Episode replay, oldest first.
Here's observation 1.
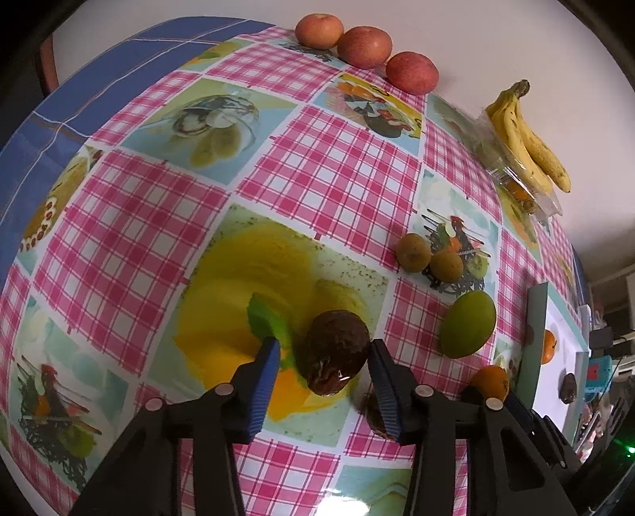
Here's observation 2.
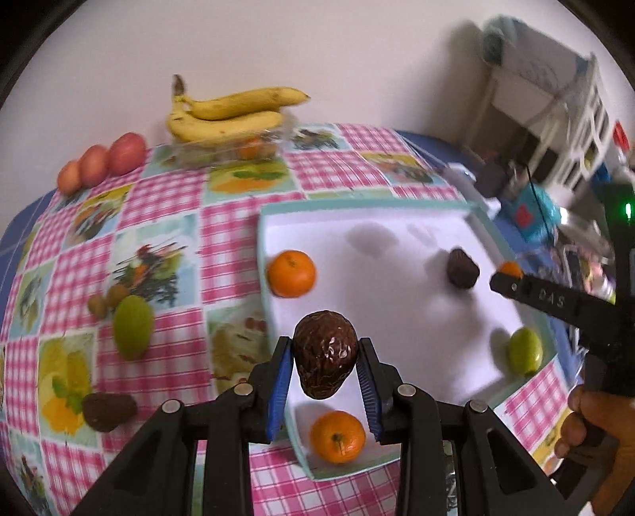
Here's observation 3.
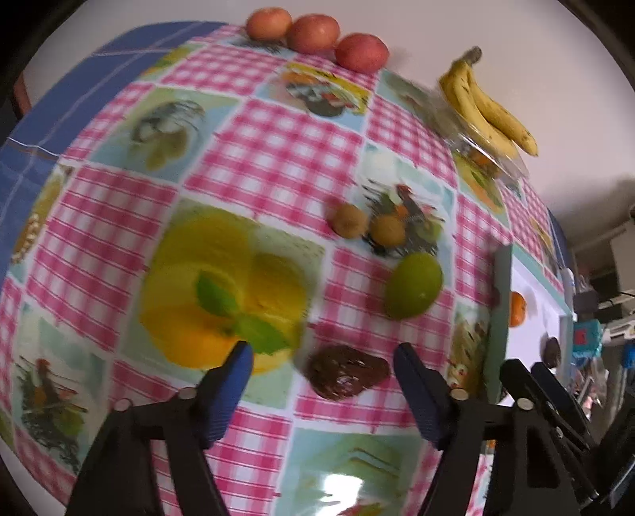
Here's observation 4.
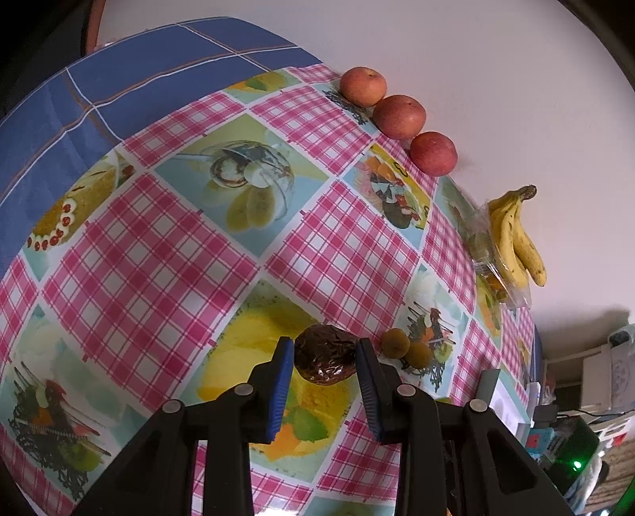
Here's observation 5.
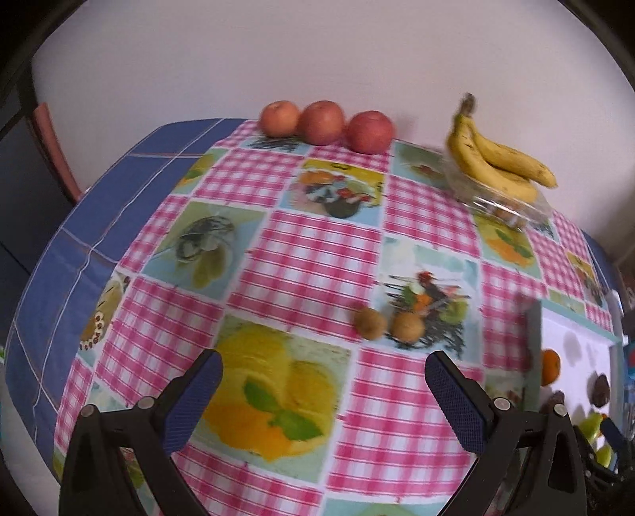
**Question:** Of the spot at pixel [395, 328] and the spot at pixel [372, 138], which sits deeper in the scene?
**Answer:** spot at pixel [372, 138]

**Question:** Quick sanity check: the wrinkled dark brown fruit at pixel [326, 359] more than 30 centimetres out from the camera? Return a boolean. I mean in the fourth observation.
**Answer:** False

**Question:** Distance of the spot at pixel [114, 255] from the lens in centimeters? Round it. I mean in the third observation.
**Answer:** 12

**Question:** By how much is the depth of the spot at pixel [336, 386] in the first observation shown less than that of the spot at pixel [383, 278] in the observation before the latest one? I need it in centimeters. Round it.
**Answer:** 11

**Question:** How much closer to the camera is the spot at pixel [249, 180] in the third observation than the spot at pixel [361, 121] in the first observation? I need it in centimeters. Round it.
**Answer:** 3

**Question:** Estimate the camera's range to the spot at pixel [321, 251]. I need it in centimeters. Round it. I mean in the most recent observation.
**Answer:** 24

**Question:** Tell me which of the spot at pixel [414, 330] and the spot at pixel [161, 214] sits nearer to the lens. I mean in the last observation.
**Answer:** spot at pixel [414, 330]

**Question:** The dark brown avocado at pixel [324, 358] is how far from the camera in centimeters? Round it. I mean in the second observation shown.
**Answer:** 10

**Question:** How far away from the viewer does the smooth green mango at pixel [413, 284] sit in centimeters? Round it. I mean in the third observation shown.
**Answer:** 15

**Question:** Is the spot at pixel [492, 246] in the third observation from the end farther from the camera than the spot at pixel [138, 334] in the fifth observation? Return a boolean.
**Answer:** True

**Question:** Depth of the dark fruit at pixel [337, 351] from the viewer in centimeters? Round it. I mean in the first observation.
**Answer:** 11

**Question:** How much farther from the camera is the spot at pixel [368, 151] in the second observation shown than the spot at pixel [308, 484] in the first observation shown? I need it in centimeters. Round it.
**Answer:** 28

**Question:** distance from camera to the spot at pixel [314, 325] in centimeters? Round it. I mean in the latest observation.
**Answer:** 20

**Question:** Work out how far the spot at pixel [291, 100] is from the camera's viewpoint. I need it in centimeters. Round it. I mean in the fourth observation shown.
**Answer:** 23

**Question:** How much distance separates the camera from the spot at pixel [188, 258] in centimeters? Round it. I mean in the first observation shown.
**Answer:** 12

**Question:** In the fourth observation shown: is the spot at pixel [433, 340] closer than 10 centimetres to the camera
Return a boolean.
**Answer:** False

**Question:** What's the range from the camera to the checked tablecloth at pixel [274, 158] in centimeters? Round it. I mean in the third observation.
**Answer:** 18

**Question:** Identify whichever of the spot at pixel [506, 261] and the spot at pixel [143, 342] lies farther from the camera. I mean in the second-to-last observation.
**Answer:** spot at pixel [506, 261]

